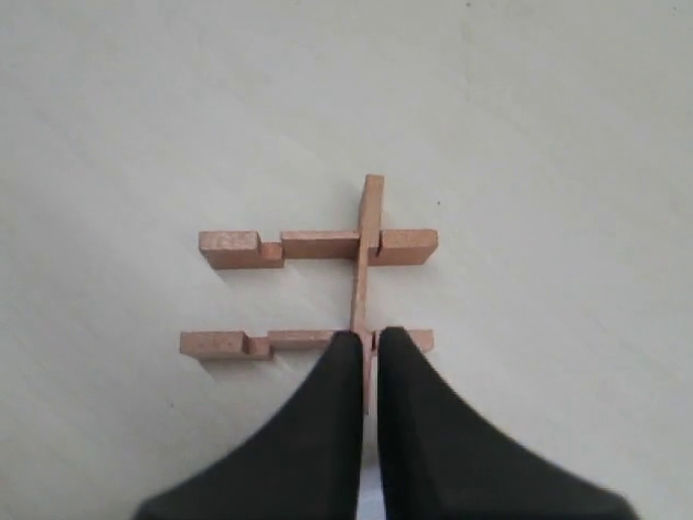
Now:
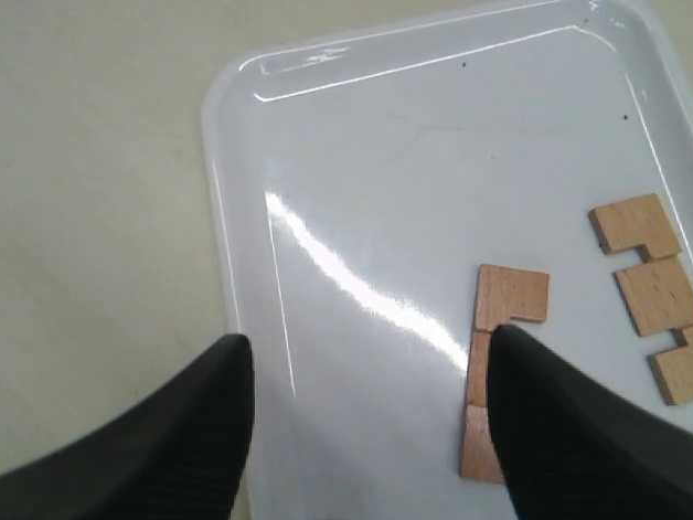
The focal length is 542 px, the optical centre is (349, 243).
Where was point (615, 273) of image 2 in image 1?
out of view
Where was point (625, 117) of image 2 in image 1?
out of view
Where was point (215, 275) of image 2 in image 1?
out of view
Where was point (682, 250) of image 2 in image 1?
out of view
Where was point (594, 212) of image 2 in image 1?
out of view
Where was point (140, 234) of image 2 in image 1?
out of view
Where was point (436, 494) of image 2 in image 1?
out of view
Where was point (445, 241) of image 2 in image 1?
out of view
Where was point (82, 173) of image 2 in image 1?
out of view
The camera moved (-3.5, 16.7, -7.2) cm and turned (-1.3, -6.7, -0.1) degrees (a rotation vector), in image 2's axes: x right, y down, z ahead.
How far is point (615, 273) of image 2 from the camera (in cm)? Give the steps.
Same point in image 1: out of view, so can't triangulate
Estimated depth ~ 20.8 cm
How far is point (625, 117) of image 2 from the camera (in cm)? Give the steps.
Same point in image 1: out of view, so can't triangulate
Estimated depth ~ 22.8 cm
